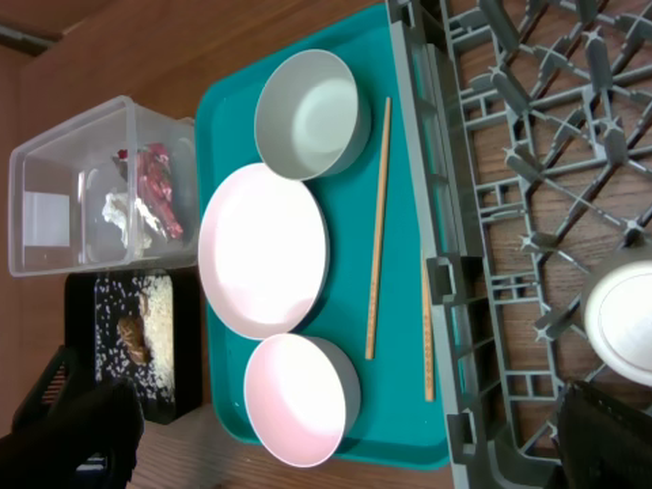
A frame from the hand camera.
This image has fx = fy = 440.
sensor-to-chopstick at (x=386, y=129) distance	402 mm
sensor-to-bowl at (x=314, y=107) distance	443 mm
the bowl at (x=314, y=107) lateral side relative to the gripper	left
the bowl at (x=314, y=107) vertical alignment error from the gripper's centerline, hand camera	11 mm up
the chopstick at (x=386, y=129) lateral offset from jaws	33 mm right
